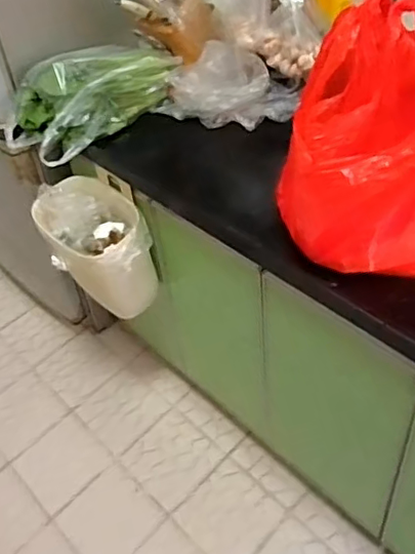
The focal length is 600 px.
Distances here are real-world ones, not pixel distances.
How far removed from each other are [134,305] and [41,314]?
2.582 feet

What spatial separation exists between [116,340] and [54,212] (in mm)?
719

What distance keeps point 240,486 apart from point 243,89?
1.026m

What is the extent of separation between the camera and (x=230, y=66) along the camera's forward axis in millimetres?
1219

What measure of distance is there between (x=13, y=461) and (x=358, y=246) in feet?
3.906

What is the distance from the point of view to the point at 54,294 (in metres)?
2.045

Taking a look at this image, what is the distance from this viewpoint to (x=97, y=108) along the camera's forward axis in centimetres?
121.8

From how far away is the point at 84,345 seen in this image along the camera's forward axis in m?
1.910

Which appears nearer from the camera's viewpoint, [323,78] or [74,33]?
[323,78]

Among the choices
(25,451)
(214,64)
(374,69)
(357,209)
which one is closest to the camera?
(374,69)

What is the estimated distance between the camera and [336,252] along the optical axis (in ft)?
2.974

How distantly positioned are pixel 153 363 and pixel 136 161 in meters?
0.754

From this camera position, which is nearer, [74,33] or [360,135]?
[360,135]

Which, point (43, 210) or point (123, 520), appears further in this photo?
point (123, 520)

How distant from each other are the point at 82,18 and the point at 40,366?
41.22 inches

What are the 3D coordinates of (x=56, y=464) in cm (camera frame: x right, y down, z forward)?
(-40.1, 49.0, 164.4)

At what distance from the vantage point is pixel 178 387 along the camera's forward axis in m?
1.797

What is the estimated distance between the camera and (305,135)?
2.530 ft

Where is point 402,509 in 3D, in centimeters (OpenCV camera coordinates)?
(42.4, 50.0, 138.3)

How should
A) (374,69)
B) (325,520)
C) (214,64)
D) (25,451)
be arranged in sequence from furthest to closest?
1. (25,451)
2. (325,520)
3. (214,64)
4. (374,69)

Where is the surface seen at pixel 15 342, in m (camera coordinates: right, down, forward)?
(-0.630, 0.209, 1.983)

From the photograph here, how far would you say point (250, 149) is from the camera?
1.282 m

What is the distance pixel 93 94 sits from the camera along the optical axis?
3.965ft
